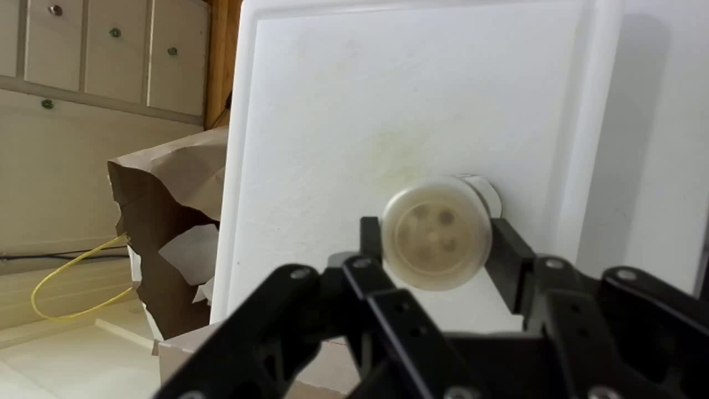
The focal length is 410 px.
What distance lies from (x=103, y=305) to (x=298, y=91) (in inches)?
55.39

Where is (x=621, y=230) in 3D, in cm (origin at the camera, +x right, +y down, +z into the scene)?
(16.6, 1.8, 25.7)

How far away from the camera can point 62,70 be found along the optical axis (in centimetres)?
128.4

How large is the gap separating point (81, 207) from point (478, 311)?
1505 mm

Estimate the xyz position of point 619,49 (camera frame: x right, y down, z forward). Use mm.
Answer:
(163, -94, 254)

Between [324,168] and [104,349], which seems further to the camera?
[104,349]

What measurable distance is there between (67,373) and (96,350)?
0.419ft

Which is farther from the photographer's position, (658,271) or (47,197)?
(47,197)

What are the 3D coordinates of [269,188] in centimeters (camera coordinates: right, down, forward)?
(-7.5, -1.1, 34.3)

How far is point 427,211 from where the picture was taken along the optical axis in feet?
0.53

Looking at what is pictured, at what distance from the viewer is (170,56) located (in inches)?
63.52

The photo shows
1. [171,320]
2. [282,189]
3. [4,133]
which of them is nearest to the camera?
[282,189]

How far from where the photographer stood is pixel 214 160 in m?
0.59

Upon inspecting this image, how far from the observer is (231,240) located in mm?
366

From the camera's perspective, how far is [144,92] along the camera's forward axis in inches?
60.45

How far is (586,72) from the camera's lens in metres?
0.23

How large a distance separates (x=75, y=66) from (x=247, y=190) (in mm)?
1332

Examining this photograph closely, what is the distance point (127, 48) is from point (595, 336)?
1.73 m

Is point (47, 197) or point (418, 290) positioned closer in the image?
point (418, 290)

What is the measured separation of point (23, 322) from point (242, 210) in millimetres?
1293

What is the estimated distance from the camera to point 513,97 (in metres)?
0.25

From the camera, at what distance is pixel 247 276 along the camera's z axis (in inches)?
14.01

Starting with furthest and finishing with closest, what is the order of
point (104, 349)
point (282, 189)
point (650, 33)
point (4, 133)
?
point (4, 133), point (104, 349), point (282, 189), point (650, 33)
